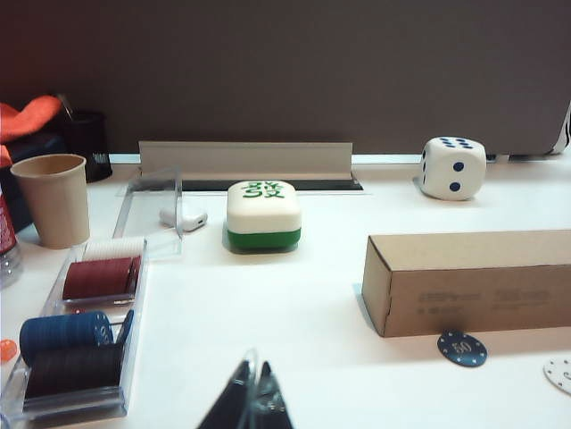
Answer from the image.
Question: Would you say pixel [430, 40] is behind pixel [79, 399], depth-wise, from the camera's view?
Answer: Yes.

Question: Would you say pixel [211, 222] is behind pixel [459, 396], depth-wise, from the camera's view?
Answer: Yes.

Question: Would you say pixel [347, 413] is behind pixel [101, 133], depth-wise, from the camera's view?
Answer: No.

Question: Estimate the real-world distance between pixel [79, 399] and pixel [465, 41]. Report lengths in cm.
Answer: 72.8 cm.

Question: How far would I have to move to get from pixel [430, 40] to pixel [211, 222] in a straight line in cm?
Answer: 47.5 cm.

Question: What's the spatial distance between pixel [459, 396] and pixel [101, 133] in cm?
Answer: 62.6 cm.

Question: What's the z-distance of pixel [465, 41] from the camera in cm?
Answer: 68.5 cm.

